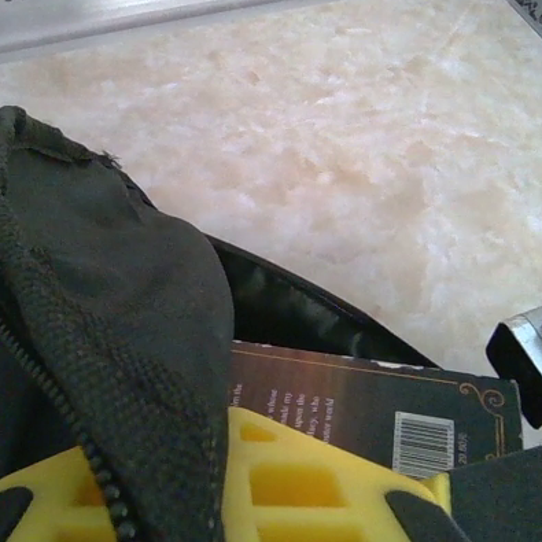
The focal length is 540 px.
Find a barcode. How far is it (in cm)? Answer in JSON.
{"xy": [423, 438], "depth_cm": 22.1}
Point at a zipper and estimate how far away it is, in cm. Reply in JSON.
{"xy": [124, 516], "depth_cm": 5.8}
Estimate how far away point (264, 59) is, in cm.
55.3
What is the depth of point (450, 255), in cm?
46.5
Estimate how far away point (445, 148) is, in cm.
52.6
